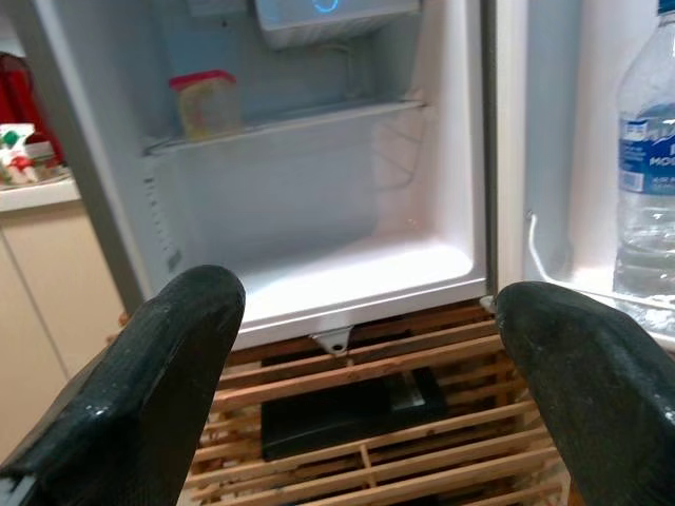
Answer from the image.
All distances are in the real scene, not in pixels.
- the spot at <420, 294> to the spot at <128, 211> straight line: 31.7 cm
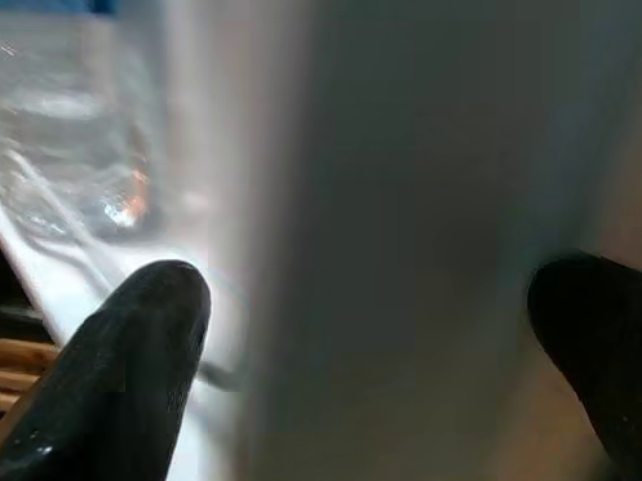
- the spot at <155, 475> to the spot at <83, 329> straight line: 2.3 cm
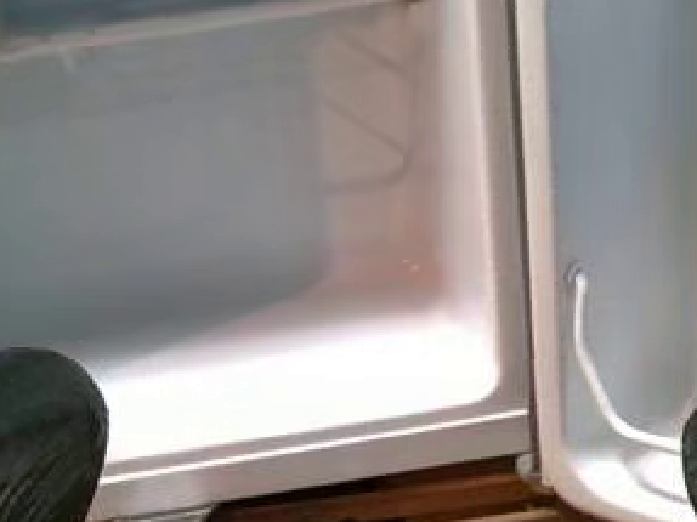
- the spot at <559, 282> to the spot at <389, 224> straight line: 32.3 cm
